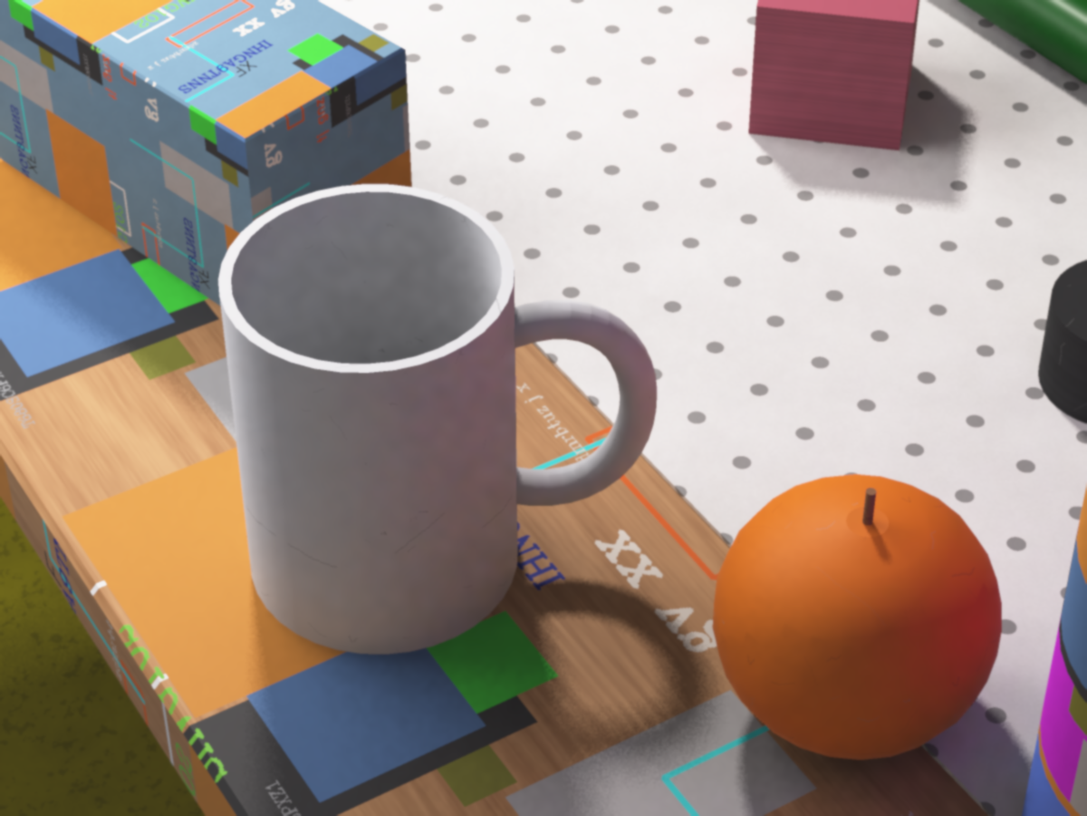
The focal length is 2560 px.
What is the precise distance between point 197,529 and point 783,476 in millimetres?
163

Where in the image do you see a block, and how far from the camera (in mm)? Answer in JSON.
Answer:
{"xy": [832, 70], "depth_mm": 812}

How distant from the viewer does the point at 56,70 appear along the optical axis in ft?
2.525

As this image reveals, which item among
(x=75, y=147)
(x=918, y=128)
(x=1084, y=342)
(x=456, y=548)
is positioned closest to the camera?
(x=456, y=548)

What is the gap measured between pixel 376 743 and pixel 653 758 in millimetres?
70

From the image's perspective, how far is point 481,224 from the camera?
64.3cm

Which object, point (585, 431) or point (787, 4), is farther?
point (787, 4)

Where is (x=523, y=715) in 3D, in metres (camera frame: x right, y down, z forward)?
(-0.005, 0.079, 0.653)

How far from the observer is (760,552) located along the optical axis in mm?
615

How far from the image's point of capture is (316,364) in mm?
604

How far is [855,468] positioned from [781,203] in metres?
0.121

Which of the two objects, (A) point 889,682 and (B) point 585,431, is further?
(B) point 585,431

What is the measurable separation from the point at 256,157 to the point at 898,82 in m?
0.215

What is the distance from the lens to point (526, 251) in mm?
790

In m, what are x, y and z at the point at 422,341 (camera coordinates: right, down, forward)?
(-0.032, -0.018, 0.685)

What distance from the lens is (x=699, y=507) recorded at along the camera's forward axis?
27.83 inches

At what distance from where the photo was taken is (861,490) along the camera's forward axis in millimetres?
620

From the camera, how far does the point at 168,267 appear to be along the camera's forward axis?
78.3 cm
